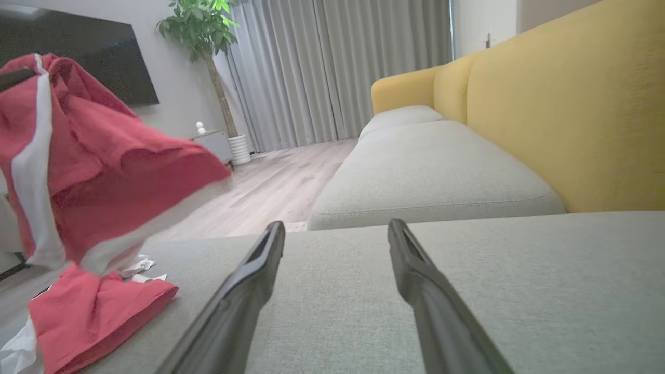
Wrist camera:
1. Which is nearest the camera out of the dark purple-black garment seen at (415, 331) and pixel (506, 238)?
I'd need a view that shows the dark purple-black garment, and this one doesn't.
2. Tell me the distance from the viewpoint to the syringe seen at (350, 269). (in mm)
No syringe in view, so I can't say.
3. which one is more distant pixel (313, 78) or the garment seen at (94, 171)
Of pixel (313, 78) and the garment seen at (94, 171), the one farther from the camera is pixel (313, 78).
